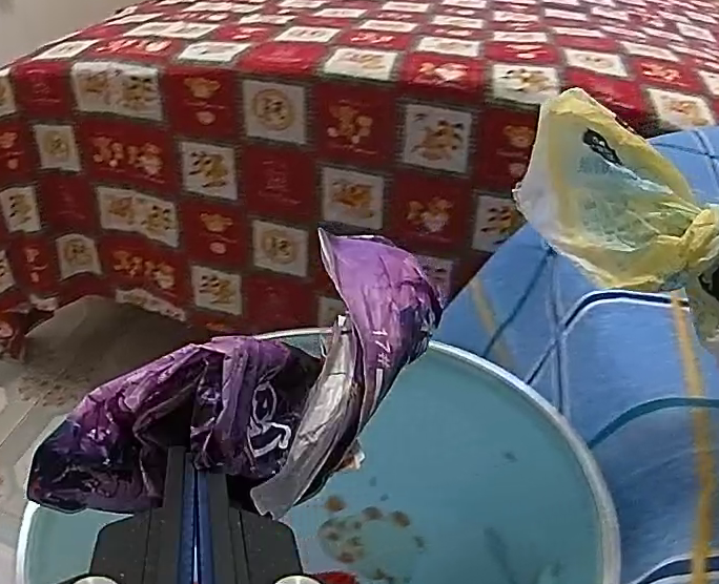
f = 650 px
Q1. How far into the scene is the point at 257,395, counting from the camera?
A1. 134 mm.

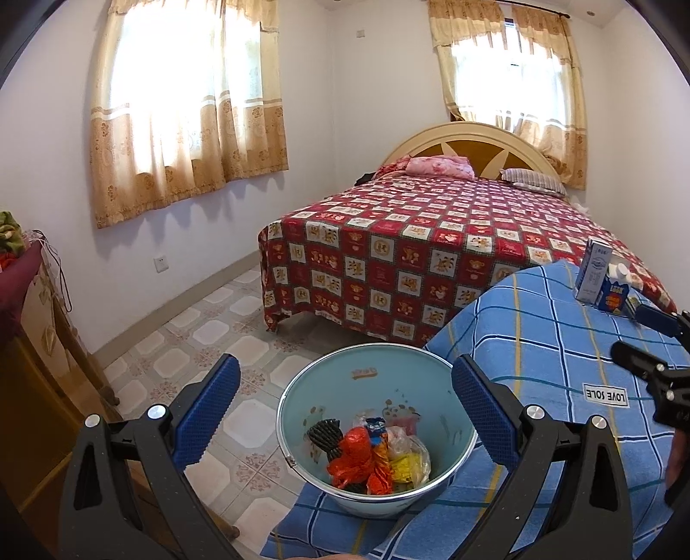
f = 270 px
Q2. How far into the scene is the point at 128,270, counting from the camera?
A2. 1104 mm.

